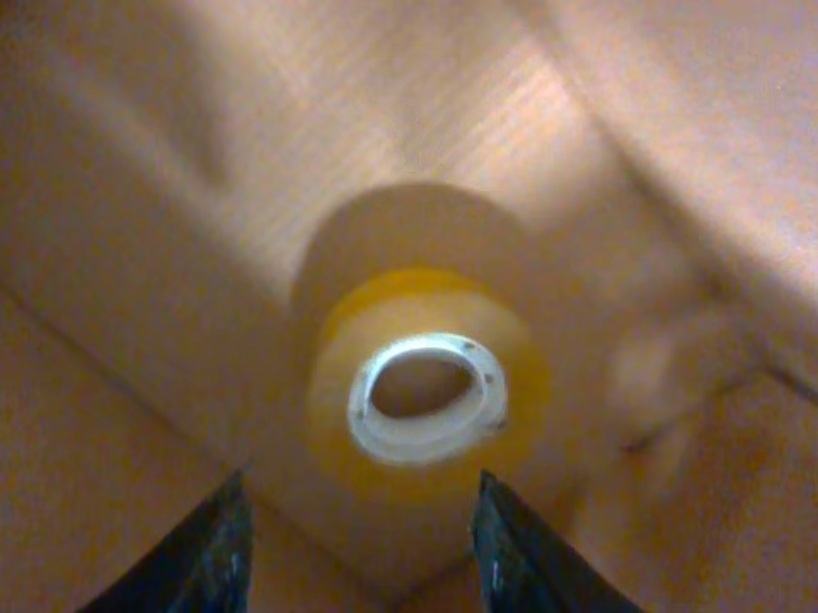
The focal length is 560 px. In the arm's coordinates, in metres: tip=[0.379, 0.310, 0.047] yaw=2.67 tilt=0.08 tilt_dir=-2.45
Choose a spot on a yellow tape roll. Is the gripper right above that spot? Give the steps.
Yellow tape roll: pixel (414, 464)
Spot straight below the gripper: (361, 385)
Offset right in the image: about 0.015 m
Offset up in the image: about -0.025 m
Image right, in the arm's axes = (cos(yaw), sin(yaw)) = (cos(2.67), sin(2.67)) = (-0.891, 0.454)
Image up, in the arm's axes = (-sin(yaw), cos(yaw)) = (-0.454, -0.891)
Move = offset right * image right + offset up * image up = 0.015 * (-0.891, 0.454) + (-0.025) * (-0.454, -0.891) = (-0.002, 0.029) m
Goal = tip + move = (0.379, 0.310) + (-0.002, 0.029) = (0.377, 0.339) m
Length of the move = sqrt((-0.002)^2 + 0.029^2) = 0.029 m
Lined up (within 0.02 m)? 0.029 >= 0.02, so no
